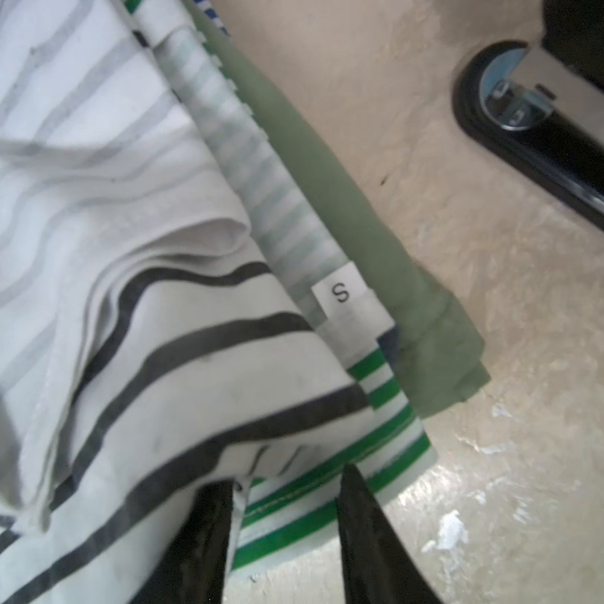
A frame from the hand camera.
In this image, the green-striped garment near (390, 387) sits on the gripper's right.
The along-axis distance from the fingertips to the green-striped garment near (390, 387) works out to 2.2 centimetres.
